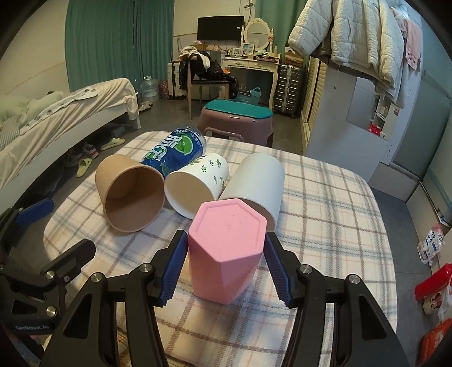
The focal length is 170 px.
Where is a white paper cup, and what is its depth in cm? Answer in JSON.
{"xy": [197, 184], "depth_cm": 19.1}
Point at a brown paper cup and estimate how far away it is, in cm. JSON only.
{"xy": [129, 186], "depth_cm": 25.0}
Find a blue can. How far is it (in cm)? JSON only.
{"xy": [184, 145], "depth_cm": 25.3}
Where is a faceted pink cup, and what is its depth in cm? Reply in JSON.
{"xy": [226, 232], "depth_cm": 10.6}
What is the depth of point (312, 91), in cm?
144.4
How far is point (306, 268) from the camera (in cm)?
7.1
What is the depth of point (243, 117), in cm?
65.7
